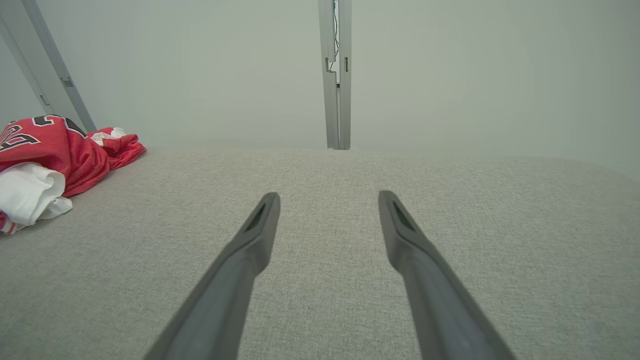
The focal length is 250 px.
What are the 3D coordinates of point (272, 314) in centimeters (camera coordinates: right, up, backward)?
(-3.8, -10.8, -19.7)

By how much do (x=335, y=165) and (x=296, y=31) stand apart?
44.4cm

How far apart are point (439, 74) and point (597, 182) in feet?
1.315

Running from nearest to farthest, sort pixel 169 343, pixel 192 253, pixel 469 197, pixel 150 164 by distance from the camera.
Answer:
pixel 169 343 → pixel 192 253 → pixel 469 197 → pixel 150 164

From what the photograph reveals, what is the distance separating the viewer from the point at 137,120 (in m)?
0.902

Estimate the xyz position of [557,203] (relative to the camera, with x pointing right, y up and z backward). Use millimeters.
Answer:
(288, -30, -291)

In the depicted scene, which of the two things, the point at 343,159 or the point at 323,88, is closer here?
the point at 343,159

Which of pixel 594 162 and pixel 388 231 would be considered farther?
pixel 594 162

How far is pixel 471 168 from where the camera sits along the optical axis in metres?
0.373

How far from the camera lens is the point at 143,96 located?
2.766 feet

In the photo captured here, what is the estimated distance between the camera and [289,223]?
28.1 cm

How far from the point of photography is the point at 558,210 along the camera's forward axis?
0.279m

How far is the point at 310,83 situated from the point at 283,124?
0.510 ft

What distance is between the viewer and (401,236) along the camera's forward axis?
83mm

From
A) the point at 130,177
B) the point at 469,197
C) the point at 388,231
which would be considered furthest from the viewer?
the point at 130,177

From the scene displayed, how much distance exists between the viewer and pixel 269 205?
0.099 m

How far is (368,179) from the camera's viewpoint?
35.3 centimetres

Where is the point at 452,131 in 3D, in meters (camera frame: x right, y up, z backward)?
(0.365, 0.131, -0.677)

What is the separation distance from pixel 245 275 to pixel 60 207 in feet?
1.411

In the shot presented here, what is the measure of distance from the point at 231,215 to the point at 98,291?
0.141m

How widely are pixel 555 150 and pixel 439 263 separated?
0.829m

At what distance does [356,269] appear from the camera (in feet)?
0.737
